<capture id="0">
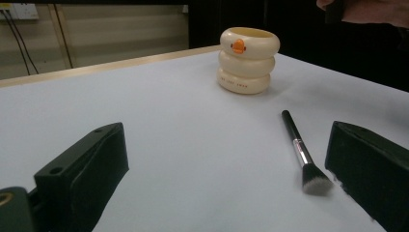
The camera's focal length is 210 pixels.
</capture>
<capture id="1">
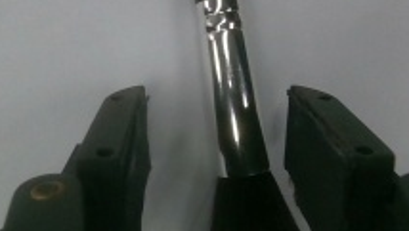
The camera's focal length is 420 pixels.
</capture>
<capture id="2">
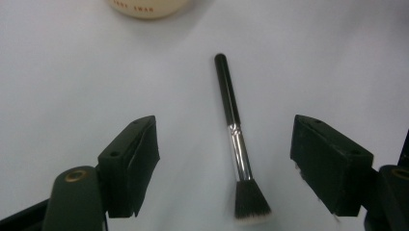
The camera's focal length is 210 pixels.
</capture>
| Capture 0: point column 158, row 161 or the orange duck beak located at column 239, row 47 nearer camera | Point column 158, row 161 |
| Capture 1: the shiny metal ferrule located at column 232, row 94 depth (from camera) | 3.7 inches |
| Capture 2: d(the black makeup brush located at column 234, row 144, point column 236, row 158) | 0.4 inches |
